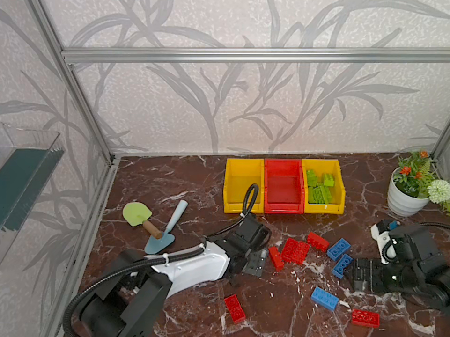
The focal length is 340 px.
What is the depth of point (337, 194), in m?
1.070
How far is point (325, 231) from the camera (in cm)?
103.3
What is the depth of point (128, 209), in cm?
108.4
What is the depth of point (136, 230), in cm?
103.5
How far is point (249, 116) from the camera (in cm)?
115.3
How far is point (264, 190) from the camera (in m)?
1.033
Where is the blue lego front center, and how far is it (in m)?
(324, 298), 0.886 m
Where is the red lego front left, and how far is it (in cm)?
(233, 304), 87.3 cm
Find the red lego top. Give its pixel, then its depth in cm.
(315, 240), 98.6 cm
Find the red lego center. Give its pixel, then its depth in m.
(294, 251), 0.968 m
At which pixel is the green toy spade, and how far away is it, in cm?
(135, 213), 107.4 cm
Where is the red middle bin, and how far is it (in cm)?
(284, 179), 119.4 cm
